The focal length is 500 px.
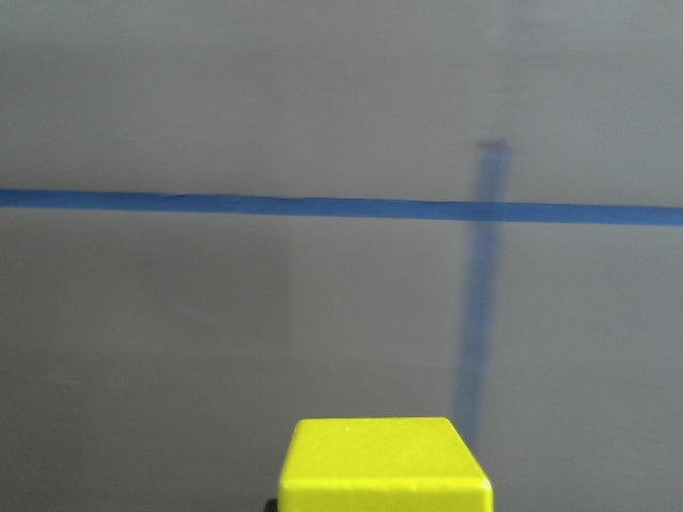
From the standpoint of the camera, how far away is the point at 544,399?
257 millimetres

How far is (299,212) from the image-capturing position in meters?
0.255

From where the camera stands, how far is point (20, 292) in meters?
0.258

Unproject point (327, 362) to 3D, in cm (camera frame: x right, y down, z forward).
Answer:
(-0.8, 5.3, 25.6)

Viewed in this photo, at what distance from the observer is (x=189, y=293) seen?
0.256 m

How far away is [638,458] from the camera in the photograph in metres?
0.256

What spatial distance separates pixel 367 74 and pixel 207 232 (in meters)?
0.115

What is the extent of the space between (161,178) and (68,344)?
9.9cm

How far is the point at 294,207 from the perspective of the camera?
255mm

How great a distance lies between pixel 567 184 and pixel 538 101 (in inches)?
1.74

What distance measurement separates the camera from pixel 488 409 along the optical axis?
0.842 ft

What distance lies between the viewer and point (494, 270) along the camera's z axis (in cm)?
25.5

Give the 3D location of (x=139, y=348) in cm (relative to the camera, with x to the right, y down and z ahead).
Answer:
(-10.5, 4.6, 25.7)

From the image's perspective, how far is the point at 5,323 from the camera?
10.15 inches

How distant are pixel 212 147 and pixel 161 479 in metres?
0.174

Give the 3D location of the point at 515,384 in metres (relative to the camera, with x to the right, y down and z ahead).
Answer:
(0.090, 0.065, 0.257)

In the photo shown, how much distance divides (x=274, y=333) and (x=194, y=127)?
0.114 metres

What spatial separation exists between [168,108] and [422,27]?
0.136 metres
